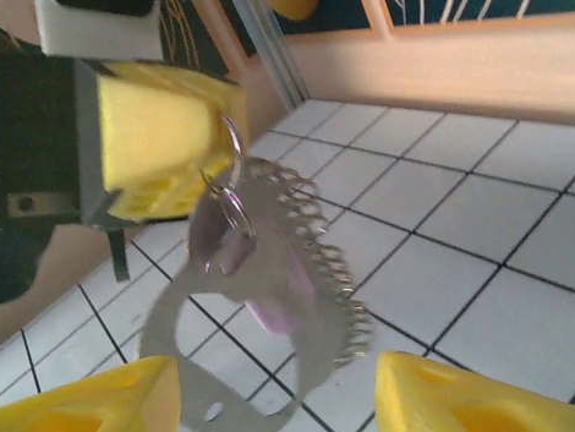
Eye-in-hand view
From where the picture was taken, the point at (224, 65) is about 834 millimeters away.
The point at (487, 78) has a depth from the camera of 590 millimeters.
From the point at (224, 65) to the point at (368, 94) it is 257 millimeters.
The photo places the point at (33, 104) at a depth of 174 millimeters.
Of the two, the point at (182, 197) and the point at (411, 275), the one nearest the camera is the point at (182, 197).
